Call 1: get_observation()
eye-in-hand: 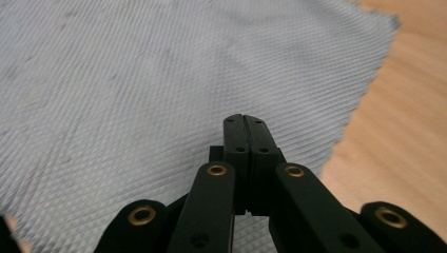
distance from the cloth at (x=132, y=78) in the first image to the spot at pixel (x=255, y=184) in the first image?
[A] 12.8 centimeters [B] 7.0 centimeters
A
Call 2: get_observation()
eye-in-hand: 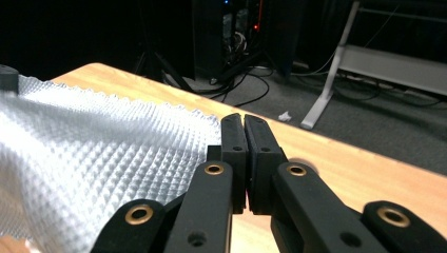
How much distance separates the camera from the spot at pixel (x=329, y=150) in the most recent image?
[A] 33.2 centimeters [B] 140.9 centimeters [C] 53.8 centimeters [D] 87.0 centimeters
A
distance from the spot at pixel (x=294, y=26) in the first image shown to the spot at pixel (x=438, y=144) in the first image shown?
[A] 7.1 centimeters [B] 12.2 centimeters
B
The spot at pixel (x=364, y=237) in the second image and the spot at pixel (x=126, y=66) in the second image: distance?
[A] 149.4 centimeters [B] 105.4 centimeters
A
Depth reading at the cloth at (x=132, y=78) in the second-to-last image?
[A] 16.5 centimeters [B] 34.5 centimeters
A
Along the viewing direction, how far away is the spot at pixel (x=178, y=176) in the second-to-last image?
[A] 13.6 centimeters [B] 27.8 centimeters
A
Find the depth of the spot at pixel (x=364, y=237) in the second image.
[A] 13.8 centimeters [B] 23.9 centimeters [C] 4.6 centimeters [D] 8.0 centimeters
C
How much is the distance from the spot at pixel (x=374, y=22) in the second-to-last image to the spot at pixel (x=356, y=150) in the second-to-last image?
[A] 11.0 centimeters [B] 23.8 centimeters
A
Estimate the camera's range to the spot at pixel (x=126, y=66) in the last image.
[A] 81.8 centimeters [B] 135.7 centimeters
B
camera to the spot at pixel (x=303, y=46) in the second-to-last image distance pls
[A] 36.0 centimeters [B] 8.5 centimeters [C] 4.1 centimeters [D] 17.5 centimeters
D
